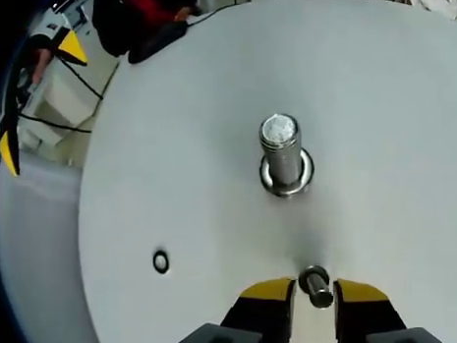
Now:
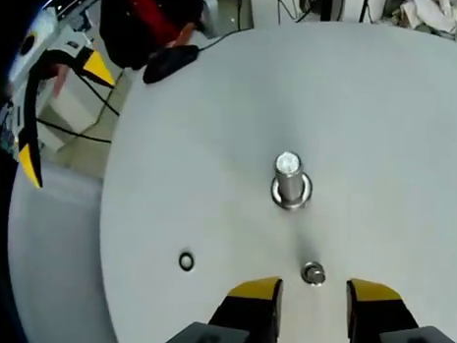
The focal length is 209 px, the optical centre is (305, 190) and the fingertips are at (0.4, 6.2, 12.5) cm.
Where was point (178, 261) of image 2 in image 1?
[152, 261]
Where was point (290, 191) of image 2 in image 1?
[285, 171]
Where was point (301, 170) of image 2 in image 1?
[298, 142]
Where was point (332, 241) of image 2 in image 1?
[335, 236]
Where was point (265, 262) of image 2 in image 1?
[254, 264]
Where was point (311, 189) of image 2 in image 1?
[311, 171]
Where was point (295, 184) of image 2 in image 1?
[291, 162]
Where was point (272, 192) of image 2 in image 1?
[262, 174]
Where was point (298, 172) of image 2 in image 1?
[294, 142]
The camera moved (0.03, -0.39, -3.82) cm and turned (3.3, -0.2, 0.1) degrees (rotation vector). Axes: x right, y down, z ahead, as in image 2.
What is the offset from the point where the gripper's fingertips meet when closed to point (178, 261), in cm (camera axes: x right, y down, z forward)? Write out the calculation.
In image 1: (152, 261)
Lens distortion: too large to triangulate
Depth ≈ 16.9 cm
Right of the camera ≈ -12.5 cm
Down from the camera ≈ 6.9 cm
Offset = (right, down, depth) - fingertips = (-12.5, 6.9, 16.9) - (0.4, 6.2, 12.5) = (-12.9, 0.7, 4.4) cm
Would the fingertips close on that exact spot? no
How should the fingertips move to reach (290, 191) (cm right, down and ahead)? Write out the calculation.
In image 1: (285, 171)
Lens distortion: small
Without the rotation = (285, 171) rotated by (-3.3, 0.2, -0.1) degrees = (286, 183)
Parallax in y = 183 - 191 = -8 px, too small to triangulate
Depth ≈ 15.4 cm
Right of the camera = (x - centre x) · depth / focal length = (290 - 305) · 15.4 / 209 = -1.1 cm
Down from the camera = (y - centre y) · depth / focal length = (191 - 190) · 15.4 / 209 = 0.1 cm
Offset = (right, down, depth) - fingertips = (-1.1, 0.1, 15.4) - (0.4, 6.2, 12.5) = (-1.5, -6.1, 2.9) cm
Would the fingertips close on that exact spot? no
